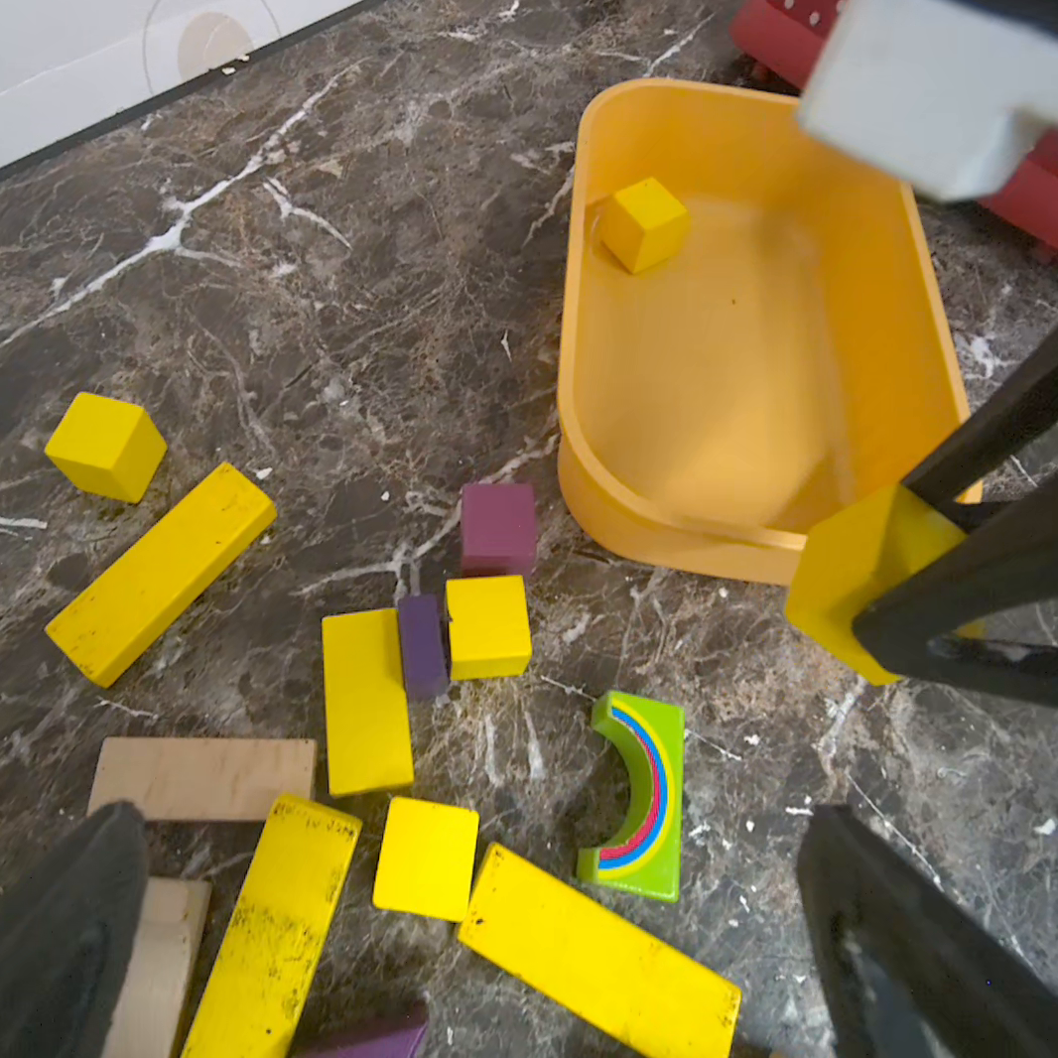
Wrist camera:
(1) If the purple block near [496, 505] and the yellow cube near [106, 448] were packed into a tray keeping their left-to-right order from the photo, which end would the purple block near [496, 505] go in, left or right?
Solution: Right
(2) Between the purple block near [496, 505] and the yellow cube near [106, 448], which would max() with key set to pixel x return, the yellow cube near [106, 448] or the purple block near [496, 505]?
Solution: The purple block
